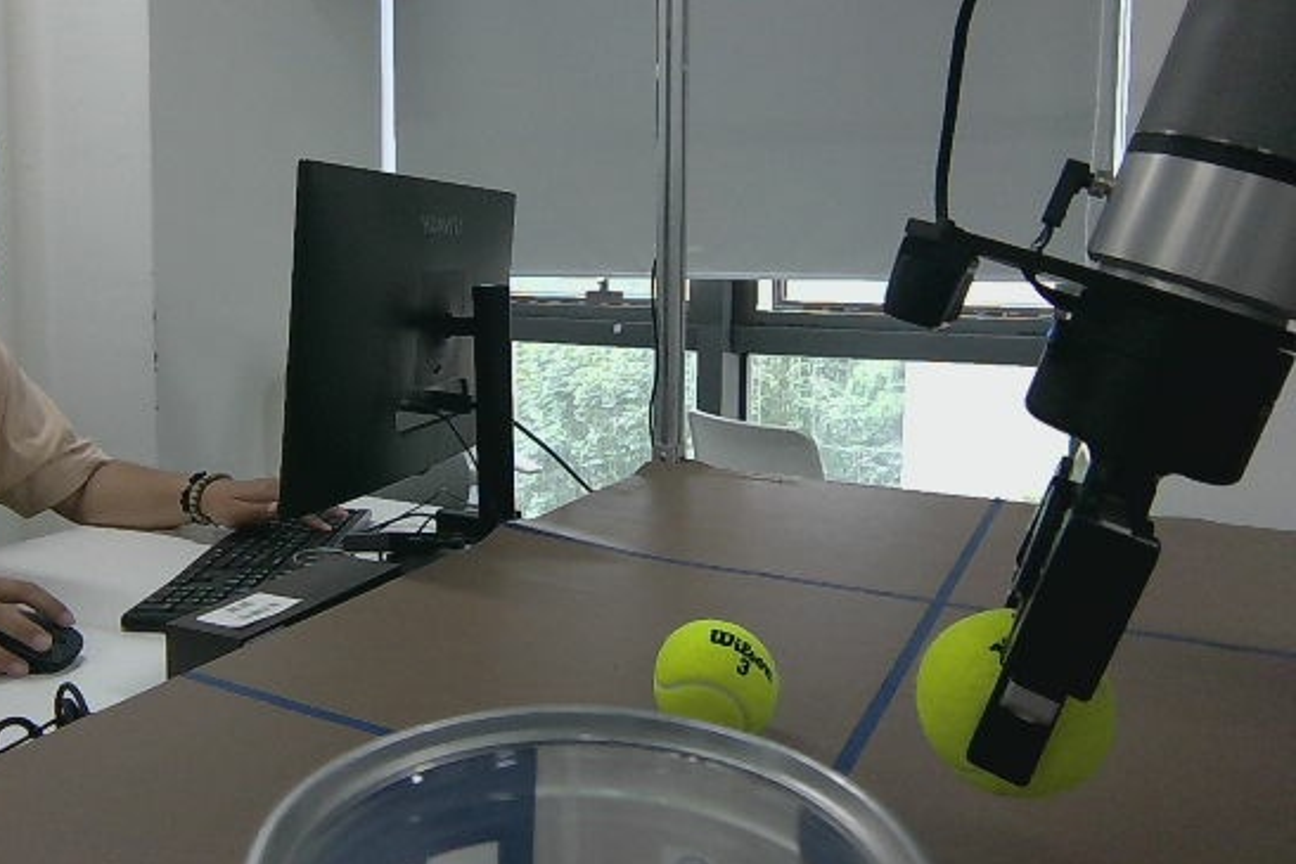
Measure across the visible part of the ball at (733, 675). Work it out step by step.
Real size ≈ 6.7 cm
Edge pixels: (656, 657), (778, 686)
Size in the image = sqrt((778 - 656)^2 + (686 - 657)^2) = 125 px
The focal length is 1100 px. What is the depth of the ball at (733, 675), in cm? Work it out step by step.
Depth = focal length * real size / size in the image = 1100 * 6.7 / 125 = 59.0 cm
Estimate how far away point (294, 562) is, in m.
1.233
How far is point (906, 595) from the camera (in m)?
0.869
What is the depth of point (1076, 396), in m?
0.374
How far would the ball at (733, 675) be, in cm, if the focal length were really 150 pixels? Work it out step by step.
Depth = focal length * real size / size in the image = 150 * 6.7 / 125 = 8.0 cm
